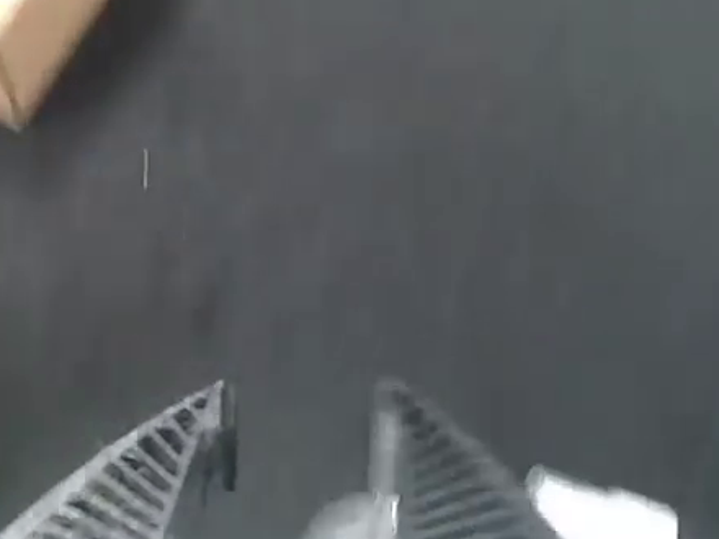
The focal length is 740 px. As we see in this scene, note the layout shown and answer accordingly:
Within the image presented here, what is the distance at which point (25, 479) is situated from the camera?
0.218 meters

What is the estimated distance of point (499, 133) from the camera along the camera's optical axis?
279 mm

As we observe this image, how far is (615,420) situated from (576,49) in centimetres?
14.0

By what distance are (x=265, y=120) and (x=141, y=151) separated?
0.152 feet

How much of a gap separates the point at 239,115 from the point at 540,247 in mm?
117

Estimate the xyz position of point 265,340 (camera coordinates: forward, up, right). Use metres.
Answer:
(0.243, -0.024, -0.031)

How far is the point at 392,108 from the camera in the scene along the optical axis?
276 mm

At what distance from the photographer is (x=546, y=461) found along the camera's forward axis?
246 millimetres

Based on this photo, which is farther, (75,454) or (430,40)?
(430,40)

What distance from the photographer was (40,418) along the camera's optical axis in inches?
8.83

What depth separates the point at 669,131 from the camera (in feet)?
0.949

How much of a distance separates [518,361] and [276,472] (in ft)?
0.290

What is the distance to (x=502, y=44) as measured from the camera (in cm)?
29.1

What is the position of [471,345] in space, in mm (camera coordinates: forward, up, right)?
(254, -26, 37)

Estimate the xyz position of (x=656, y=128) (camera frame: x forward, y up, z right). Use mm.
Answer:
(289, 52, 109)

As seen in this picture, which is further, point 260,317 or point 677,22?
point 677,22

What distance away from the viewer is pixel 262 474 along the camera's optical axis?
23.2cm

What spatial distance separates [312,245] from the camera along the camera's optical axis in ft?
0.839

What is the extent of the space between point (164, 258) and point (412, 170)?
0.308 feet

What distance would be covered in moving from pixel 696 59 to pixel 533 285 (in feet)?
0.383

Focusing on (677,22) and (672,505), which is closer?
(672,505)
